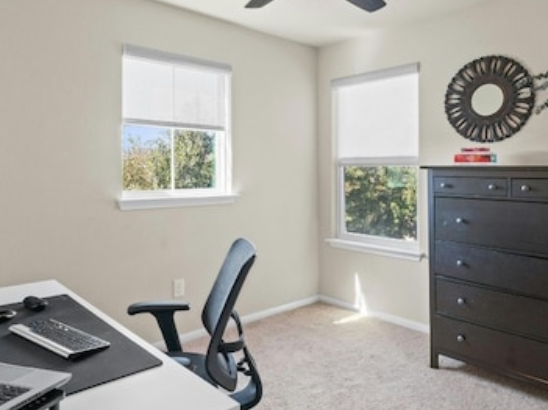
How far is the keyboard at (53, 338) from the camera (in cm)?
156.5
